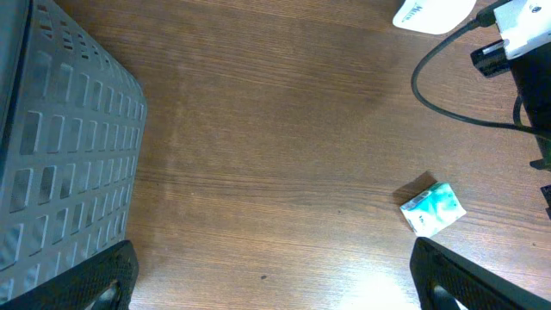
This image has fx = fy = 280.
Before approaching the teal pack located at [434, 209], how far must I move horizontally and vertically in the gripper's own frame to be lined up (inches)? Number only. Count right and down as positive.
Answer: 8.9, 6.8
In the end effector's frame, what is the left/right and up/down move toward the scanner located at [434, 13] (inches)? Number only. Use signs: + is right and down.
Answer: 8.4, -3.2
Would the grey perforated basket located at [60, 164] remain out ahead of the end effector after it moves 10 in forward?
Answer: no
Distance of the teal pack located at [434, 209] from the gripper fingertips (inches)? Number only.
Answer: 15.0
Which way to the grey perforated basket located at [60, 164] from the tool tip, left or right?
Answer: left
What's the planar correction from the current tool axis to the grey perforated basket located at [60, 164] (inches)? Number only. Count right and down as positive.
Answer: -6.4, 1.0
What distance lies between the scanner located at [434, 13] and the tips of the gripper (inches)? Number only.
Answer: 16.7
